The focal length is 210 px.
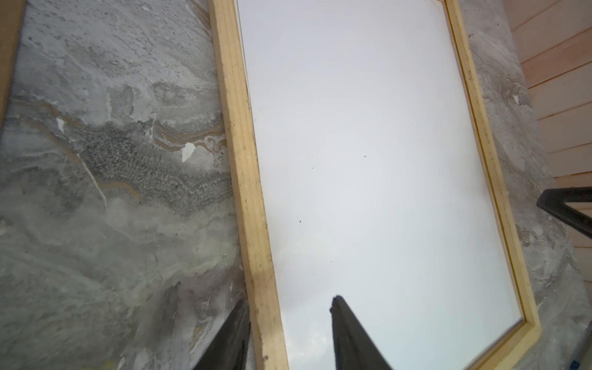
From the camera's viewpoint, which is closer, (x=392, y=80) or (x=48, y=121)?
(x=48, y=121)

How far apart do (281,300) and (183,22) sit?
0.197 meters

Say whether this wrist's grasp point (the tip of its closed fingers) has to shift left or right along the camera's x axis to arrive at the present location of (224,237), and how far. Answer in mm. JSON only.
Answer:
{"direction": "left", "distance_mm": 43}

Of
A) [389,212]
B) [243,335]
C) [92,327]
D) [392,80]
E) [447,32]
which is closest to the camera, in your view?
[243,335]

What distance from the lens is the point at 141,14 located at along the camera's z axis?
0.450ft

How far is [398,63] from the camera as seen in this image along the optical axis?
23.2 cm

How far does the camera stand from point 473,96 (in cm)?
28.8

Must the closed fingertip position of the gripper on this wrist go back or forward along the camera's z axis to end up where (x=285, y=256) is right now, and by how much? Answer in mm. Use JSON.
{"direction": "forward", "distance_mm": 56}

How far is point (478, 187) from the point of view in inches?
10.46

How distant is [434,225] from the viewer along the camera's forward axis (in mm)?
214

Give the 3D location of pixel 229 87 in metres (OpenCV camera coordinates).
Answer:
(-0.040, -0.063, 0.136)

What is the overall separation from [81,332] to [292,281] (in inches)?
4.57

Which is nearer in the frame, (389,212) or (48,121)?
(48,121)

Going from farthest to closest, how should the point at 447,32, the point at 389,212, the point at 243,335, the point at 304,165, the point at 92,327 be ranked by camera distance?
the point at 447,32 > the point at 389,212 > the point at 304,165 > the point at 92,327 > the point at 243,335

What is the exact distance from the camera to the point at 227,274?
13.5 centimetres

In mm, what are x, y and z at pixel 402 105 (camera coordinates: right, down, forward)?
(120, -84, 222)

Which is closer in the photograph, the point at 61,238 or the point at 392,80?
the point at 61,238

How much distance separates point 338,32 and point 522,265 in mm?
337

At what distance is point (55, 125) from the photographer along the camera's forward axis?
4.38 inches

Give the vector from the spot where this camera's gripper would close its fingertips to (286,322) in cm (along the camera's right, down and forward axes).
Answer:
(-0.2, 3.5, 5.0)

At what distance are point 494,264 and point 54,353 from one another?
393 millimetres

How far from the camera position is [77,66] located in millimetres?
119

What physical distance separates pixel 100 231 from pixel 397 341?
0.740 ft

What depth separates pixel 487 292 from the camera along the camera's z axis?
23.7 centimetres

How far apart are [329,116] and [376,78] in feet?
0.259

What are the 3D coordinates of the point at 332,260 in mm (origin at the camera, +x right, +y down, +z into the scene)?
(33, 51, 162)

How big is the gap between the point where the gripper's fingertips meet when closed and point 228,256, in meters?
0.059
